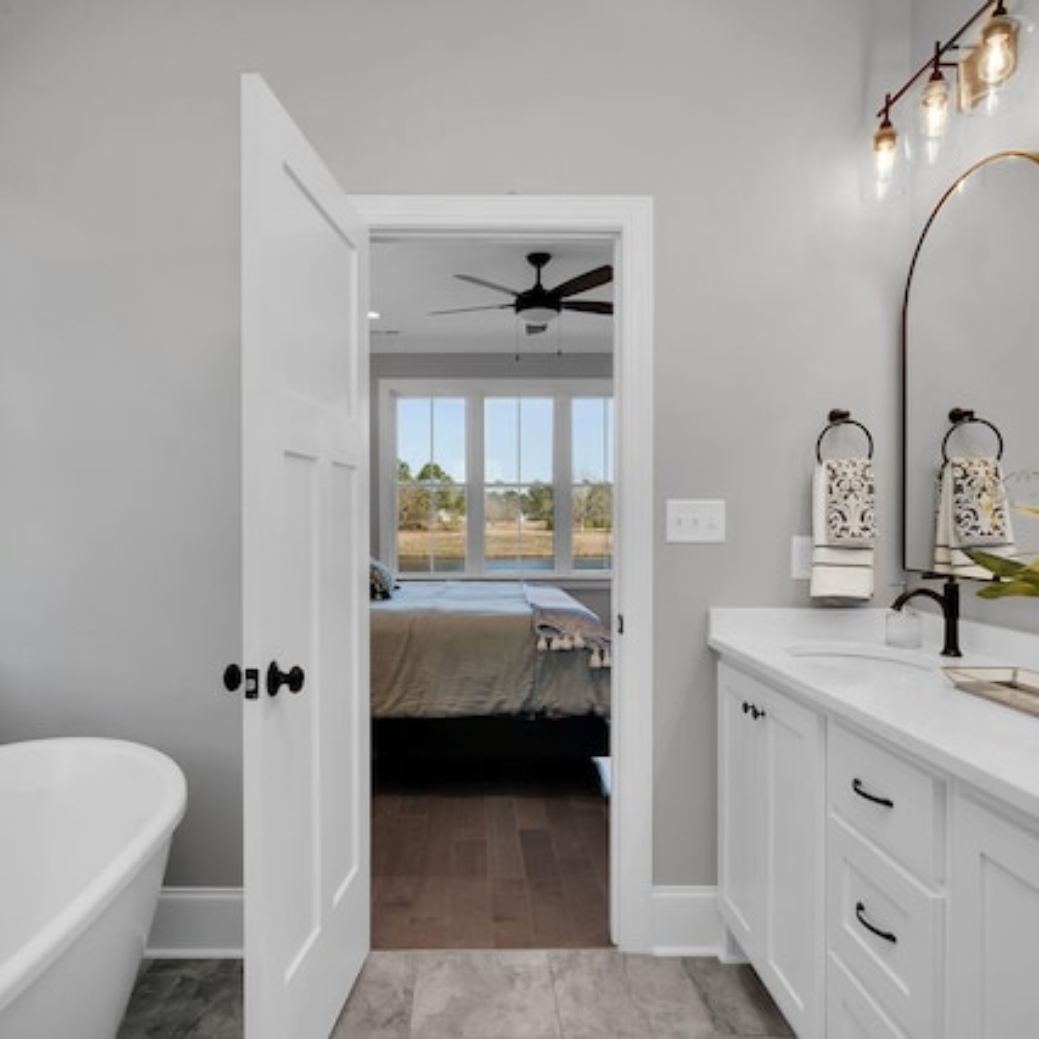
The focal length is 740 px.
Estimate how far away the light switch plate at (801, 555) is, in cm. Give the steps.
Opposite edges: (802, 535), (800, 581)
Actual size ≈ 13.2 cm
Size in pixels = √((802 - 800)² + (581 - 535)²) = 46 px
Depth = focal length × actual size / size in pixels = 740 × 13.2 / 46 = 212.3 cm
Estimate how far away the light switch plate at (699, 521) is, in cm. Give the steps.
Opposite edges: (665, 521), (726, 521)
Actual size ≈ 17.6 cm
Size in pixels = 726 - 665 = 61 px
Depth = focal length × actual size / size in pixels = 740 × 17.6 / 61 = 213.5 cm
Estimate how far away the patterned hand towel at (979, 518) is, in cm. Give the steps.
Opposite edges: (976, 456), (974, 577)
Actual size ≈ 29.7 cm
Size in pixels = √((976 - 974)² + (577 - 456)²) = 121 px
Depth = focal length × actual size / size in pixels = 740 × 29.7 / 121 = 181.6 cm
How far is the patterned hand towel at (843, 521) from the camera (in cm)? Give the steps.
Opposite edges: (847, 458), (842, 600)
Actual size ≈ 38.6 cm
Size in pixels = √((847 - 842)² + (600 - 458)²) = 142 px
Depth = focal length × actual size / size in pixels = 740 × 38.6 / 142 = 201.2 cm
